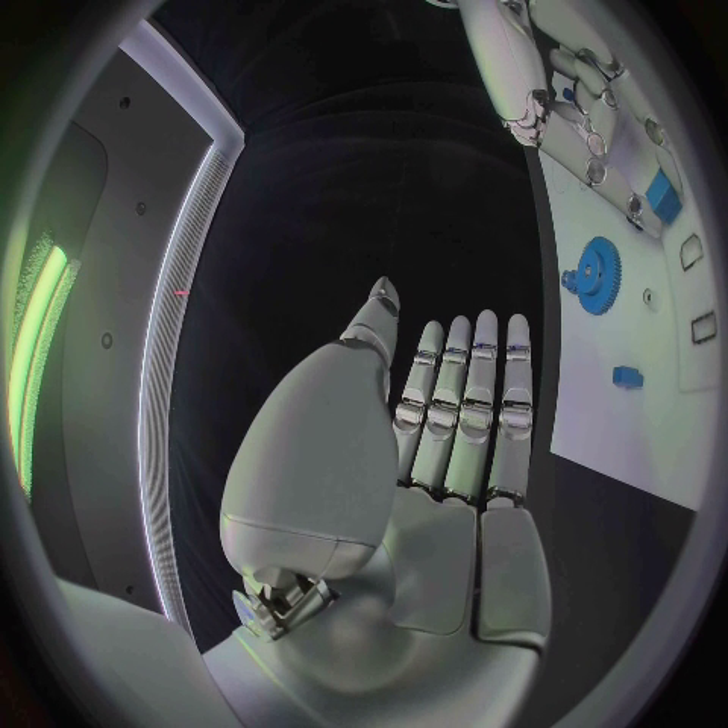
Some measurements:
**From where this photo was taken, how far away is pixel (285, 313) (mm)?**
662

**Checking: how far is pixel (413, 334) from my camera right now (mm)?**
545

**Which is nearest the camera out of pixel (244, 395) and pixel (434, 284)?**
pixel (434, 284)

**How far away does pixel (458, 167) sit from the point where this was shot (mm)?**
563

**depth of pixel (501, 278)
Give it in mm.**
492

